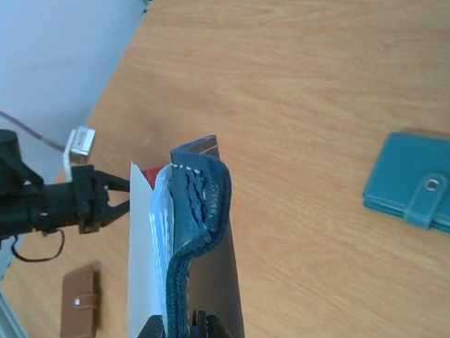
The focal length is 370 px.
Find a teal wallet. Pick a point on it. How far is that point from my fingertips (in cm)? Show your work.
Where the fingertips would meet: at (183, 333), depth ~ 9.5 cm
Teal wallet: at (424, 181), depth ~ 31.0 cm
Ahead = object depth - fingertip depth = 31.0 - 9.5 = 21.5 cm
Right of the fingertips ~ 20.7 cm
Down from the fingertips ~ -5.3 cm
Distance = sqrt(ahead**2 + right**2 + down**2) = sqrt(21.5**2 + 20.7**2 + (-5.3)**2) = 30.3 cm
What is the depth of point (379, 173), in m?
0.338
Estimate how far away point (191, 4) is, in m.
0.643
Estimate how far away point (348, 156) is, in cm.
38.3
